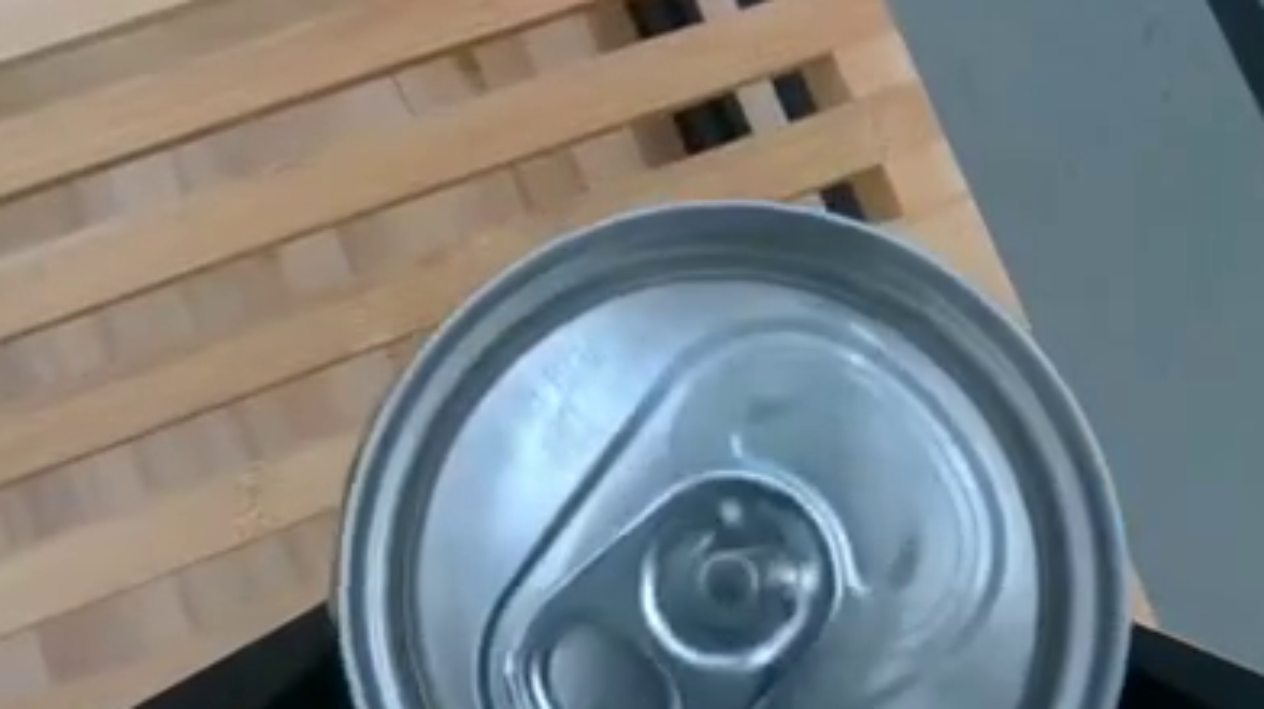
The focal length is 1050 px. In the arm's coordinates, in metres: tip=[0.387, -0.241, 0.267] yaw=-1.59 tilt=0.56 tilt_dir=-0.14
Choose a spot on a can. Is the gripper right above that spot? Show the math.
Can: at (730, 601)
Spot straight below the gripper: (710, 626)
Error right in the image ≈ -0.003 m
Error up in the image ≈ 0.001 m
Image right, in the arm's axes = (cos(yaw), sin(yaw)) = (cos(-1.59), sin(-1.59)) = (-0.019, -1.000)
Image up, in the arm's axes = (-sin(yaw), cos(yaw)) = (1.000, -0.019)
Move = error right * image right + error up * image up = -0.003 * (-0.019, -1.000) + 0.001 * (1.000, -0.019) = (0.001, 0.003) m
New position = tip + move = (0.387, -0.241) + (0.001, 0.003) = (0.388, -0.238) m
Distance to move = sqrt(0.001^2 + 0.003^2) = 0.003 m
Lined up (within 0.02 m)? 0.003 < 0.02, so yes
